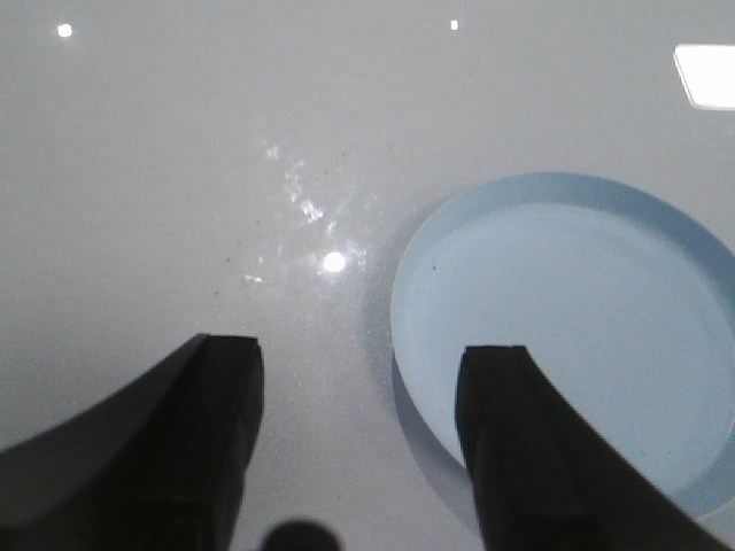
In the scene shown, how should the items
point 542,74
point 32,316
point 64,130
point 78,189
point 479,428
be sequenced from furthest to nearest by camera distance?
point 542,74 → point 64,130 → point 78,189 → point 32,316 → point 479,428

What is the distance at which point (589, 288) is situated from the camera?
30.6 centimetres

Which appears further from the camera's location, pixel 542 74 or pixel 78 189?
pixel 542 74

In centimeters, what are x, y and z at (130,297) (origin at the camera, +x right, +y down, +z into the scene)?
(-12.7, 2.6, 30.3)

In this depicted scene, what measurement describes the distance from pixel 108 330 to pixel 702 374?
30.0cm

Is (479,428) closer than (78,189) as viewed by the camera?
Yes

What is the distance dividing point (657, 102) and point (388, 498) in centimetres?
30.7

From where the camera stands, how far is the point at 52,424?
0.268m

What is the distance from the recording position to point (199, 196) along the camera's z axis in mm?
339

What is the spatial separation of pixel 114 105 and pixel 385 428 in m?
0.278

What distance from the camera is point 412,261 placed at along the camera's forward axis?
313 mm

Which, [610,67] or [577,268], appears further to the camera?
[610,67]

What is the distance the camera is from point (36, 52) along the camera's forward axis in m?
0.409

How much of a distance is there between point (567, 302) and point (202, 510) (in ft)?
0.853

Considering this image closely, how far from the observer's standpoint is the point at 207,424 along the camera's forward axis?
8.9 cm

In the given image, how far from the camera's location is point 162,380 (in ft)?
0.303

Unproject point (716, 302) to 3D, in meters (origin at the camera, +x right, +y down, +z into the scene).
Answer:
(0.185, 0.028, 0.302)

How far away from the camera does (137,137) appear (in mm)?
365

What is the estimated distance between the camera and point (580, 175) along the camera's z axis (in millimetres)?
328

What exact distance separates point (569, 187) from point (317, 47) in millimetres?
205

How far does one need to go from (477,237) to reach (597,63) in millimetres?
176

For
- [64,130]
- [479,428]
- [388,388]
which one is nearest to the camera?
[479,428]

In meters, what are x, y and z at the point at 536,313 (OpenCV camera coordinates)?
(0.089, 0.034, 0.298)
